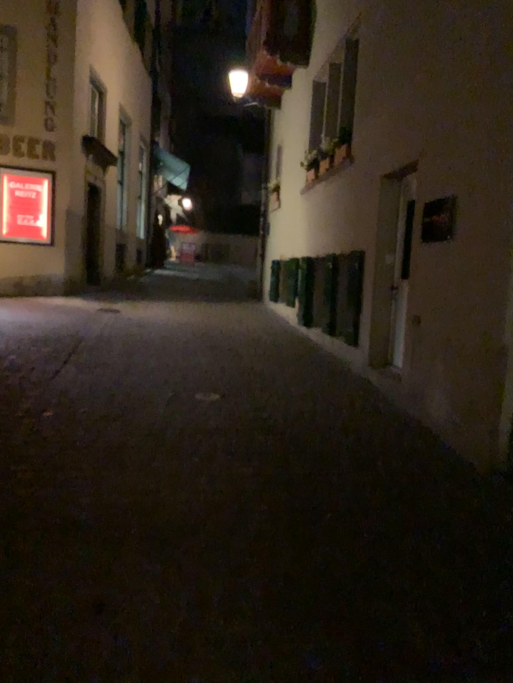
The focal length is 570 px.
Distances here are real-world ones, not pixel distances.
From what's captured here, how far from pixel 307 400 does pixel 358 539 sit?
216 cm

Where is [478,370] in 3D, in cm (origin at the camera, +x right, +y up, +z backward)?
(139, -23, -357)

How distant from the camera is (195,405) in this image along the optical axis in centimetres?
427

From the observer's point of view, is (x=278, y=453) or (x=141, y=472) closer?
(x=141, y=472)

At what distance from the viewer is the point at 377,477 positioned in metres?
3.16

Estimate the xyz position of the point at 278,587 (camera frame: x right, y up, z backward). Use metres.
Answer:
(0.08, -0.94, -2.12)

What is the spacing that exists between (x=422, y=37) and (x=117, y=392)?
3.65 metres

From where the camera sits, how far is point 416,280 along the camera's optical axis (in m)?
4.58

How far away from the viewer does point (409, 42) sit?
15.5 feet

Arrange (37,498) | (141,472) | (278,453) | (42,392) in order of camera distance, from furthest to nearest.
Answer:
(42,392), (278,453), (141,472), (37,498)

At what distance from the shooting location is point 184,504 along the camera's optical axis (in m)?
2.73

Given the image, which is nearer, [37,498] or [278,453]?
[37,498]

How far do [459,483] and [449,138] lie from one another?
7.73 feet

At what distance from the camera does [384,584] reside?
7.09 feet

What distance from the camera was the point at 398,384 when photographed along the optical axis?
15.8 ft

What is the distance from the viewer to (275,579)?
2.17 m

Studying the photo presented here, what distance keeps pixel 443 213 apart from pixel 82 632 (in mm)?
3379

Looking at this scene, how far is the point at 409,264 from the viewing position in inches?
187

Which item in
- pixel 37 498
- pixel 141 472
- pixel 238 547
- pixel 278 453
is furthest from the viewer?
pixel 278 453

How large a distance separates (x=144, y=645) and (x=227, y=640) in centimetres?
26

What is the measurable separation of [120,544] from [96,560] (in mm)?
139

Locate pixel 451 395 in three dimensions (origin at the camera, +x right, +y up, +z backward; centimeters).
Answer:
(132, -41, -385)
